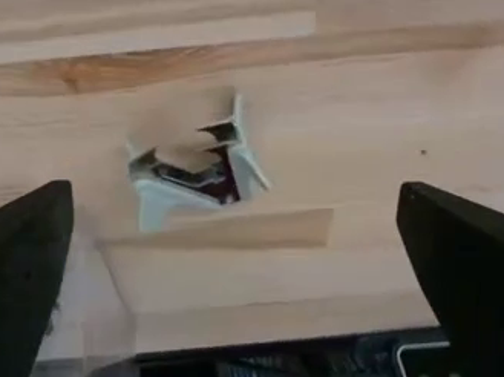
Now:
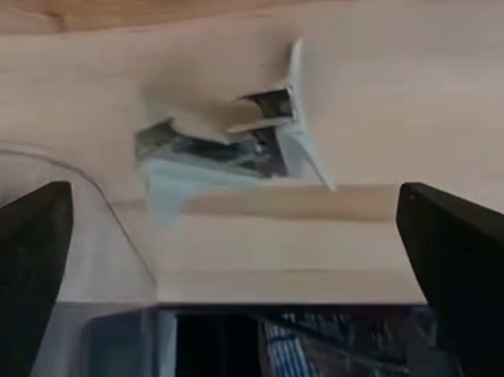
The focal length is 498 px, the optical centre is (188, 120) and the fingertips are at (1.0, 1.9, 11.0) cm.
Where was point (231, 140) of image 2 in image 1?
[196, 167]
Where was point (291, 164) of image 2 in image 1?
[241, 184]
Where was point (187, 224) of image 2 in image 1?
[161, 261]
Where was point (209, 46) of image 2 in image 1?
[178, 100]
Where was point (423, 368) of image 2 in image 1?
out of view
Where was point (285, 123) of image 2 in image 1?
[233, 143]
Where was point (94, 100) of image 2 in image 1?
[95, 145]
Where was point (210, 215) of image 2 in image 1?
[181, 249]
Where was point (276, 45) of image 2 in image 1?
[224, 98]
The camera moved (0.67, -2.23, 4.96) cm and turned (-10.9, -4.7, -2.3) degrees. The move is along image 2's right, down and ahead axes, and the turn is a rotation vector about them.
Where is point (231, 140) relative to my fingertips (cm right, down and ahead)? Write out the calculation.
Match in image 1: (196, 167)
Lens distortion: small
Without the rotation = (196, 167) rotated by (10.9, 4.7, 2.3) degrees = (237, 73)
Disparity in y = 73 - 140 = -67 px
Pixels from centre = 73 - 120 = -47 px
Depth = (focal length * move down - pixels from centre * move ahead) / disparity = (498 * (-2.23) - (-47) * 4.96) / (-67) = (-1110.54 - (-233.12)) / (-67) = -877.42 / (-67) = 13.1 cm
Right of the camera = (x - centre x) * depth / focal length = (231 - 188) * 13.1 / 498 = 1.1 cm
Down from the camera = (y - centre y) * depth / focal length = (140 - 120) * 13.1 / 498 = 0.5 cm
From the fingertips = (right, down, depth) - fingertips = (1.1, 0.5, 13.1) - (1.0, 1.9, 11.0) = (0.1, -1.4, 2.1) cm
Between the fingers? no
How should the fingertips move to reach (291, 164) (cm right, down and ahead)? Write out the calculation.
Match in image 1: (241, 184)
Lens distortion: small
Without the rotation = (241, 184) rotated by (10.9, 4.7, 2.3) degrees = (282, 92)
Disparity in y = 92 - 164 = -72 px
Pixels from centre = 92 - 120 = -28 px
Depth = (focal length * move down - pixels from centre * move ahead) / disparity = (498 * (-2.23) - (-28) * 4.96) / (-72) = (-1110.54 - (-138.88)) / (-72) = -971.66 / (-72) = 13.5 cm
Right of the camera = (x - centre x) * depth / focal length = (291 - 188) * 13.5 / 498 = 2.8 cm
Down from the camera = (y - centre y) * depth / focal length = (164 - 120) * 13.5 / 498 = 1.2 cm
From the fingertips = (right, down, depth) - fingertips = (2.8, 1.2, 13.5) - (1.0, 1.9, 11.0) = (1.8, -0.7, 2.5) cm
Between the fingers? no
